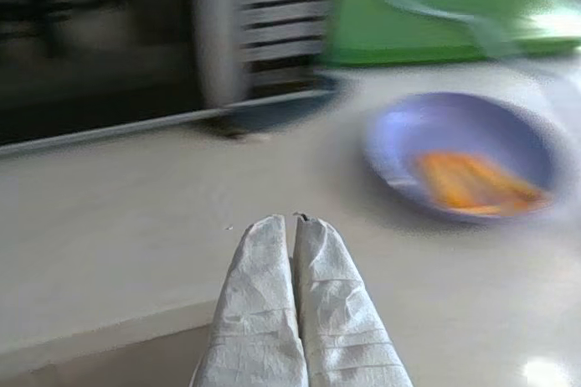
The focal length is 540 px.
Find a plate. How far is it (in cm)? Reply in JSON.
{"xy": [429, 126], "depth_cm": 61.7}
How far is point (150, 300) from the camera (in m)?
0.464
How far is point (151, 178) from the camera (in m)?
0.545
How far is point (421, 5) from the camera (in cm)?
73.0
